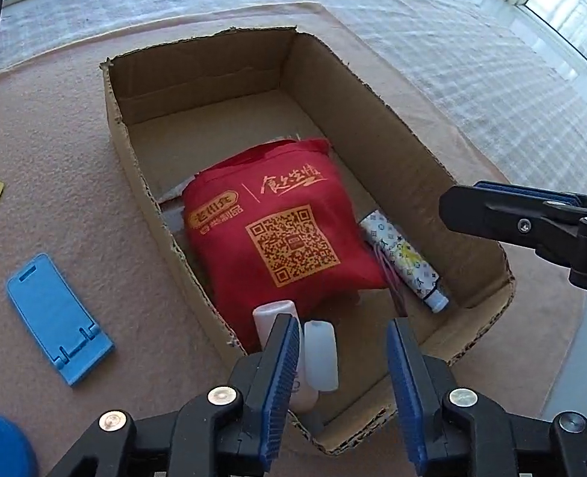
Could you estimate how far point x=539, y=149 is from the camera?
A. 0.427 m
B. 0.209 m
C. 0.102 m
A
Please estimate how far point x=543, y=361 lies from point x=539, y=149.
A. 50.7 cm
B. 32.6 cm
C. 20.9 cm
B
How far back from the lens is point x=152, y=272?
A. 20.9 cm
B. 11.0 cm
A
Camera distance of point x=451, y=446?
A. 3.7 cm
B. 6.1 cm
B
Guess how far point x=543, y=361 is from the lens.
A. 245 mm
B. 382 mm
A
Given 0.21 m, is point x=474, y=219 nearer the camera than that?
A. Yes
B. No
A
